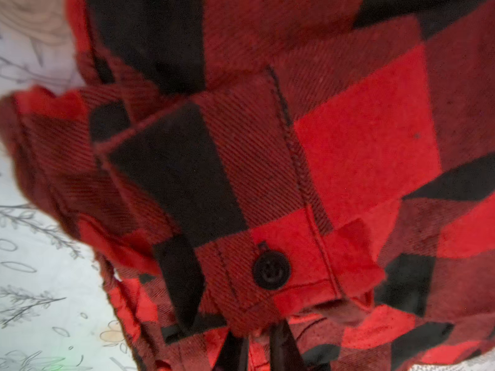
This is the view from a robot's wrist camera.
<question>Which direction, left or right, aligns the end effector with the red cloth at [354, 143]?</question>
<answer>Right.</answer>
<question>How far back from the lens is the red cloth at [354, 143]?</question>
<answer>63mm.</answer>
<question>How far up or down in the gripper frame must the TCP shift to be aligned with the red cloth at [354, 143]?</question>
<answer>Up 71mm.</answer>
